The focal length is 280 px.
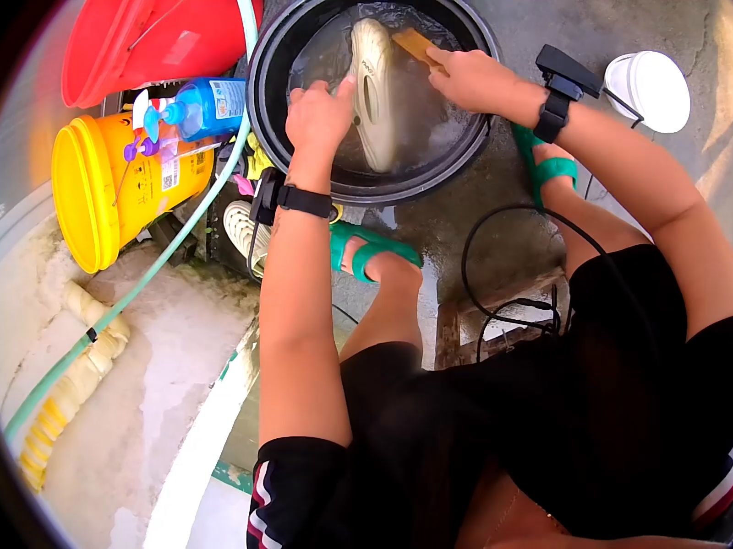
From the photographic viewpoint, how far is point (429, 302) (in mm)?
768

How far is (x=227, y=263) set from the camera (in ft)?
2.58

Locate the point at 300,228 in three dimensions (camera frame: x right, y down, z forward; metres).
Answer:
(-0.069, -0.047, 0.283)

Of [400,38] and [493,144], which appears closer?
[400,38]

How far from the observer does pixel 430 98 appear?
1.249 feet

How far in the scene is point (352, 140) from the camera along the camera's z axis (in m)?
0.47

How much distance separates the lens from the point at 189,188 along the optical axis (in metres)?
0.57

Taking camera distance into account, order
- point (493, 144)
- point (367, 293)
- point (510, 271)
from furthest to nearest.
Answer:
point (367, 293) → point (510, 271) → point (493, 144)

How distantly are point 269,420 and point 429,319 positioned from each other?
61.9 centimetres

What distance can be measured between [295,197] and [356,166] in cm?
23.3

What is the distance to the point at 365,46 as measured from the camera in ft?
1.01

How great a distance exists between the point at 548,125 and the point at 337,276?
24.89 inches

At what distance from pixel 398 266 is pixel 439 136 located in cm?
28.7

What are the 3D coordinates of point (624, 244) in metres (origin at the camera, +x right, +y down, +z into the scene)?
(0.270, -0.032, 0.204)

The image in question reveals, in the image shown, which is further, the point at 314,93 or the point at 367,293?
the point at 367,293

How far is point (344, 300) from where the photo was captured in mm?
794

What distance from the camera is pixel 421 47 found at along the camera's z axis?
1.012 ft

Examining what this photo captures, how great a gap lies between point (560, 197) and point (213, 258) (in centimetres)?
92.4

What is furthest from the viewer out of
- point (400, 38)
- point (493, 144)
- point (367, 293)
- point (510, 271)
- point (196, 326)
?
point (367, 293)

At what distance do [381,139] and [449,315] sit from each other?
47.2 centimetres

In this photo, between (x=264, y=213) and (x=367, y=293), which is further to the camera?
(x=367, y=293)

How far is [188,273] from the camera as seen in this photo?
730 millimetres

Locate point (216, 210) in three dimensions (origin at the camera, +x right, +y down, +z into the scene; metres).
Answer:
(-0.438, -0.180, 0.720)
